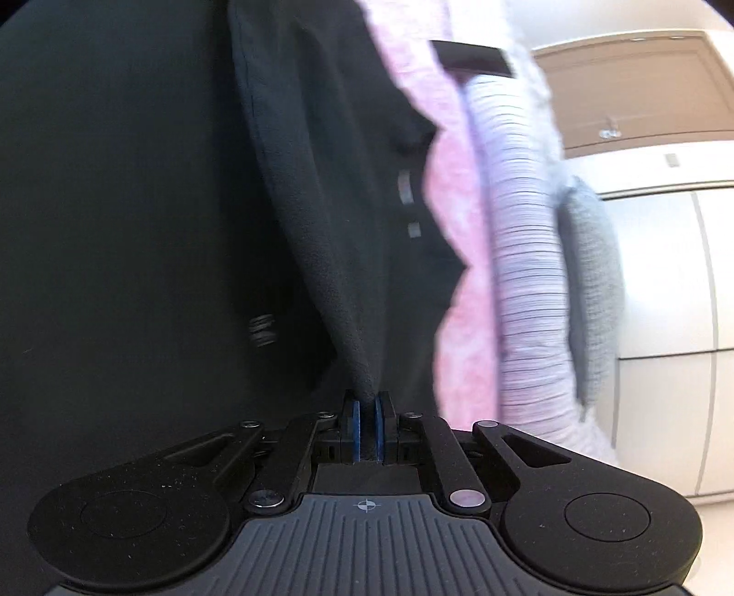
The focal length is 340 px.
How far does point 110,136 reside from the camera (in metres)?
0.093

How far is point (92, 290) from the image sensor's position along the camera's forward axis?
3.70 inches

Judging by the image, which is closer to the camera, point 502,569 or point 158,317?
point 502,569

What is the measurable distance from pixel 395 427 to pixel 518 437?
0.118ft

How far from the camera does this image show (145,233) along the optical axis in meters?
0.109

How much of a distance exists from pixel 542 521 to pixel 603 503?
1.5 cm

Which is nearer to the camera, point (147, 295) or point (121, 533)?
point (121, 533)

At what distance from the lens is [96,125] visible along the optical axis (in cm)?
8.8

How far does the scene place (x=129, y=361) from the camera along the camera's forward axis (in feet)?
0.342

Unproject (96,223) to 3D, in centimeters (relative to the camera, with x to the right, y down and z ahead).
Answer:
(-9.3, -3.1, 9.4)

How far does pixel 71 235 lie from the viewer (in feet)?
0.285

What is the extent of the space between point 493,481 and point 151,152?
157 millimetres

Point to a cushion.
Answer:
(592, 288)

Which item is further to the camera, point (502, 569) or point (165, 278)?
point (165, 278)

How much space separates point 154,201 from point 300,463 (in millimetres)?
108

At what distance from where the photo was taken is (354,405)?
11.3cm

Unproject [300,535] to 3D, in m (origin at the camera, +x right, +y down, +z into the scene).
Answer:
(-0.009, 0.036, 0.047)

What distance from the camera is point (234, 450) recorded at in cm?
7.3
